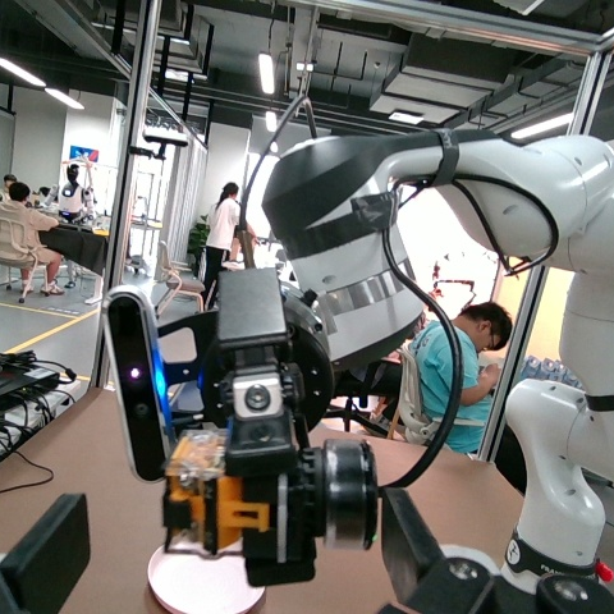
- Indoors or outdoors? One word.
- Indoors
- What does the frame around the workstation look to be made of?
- Metal, likely aluminum
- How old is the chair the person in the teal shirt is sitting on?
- I can't tell the chair's age from a photo.
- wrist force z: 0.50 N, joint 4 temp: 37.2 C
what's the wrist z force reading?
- The wrist z force is reading 0.50 N.
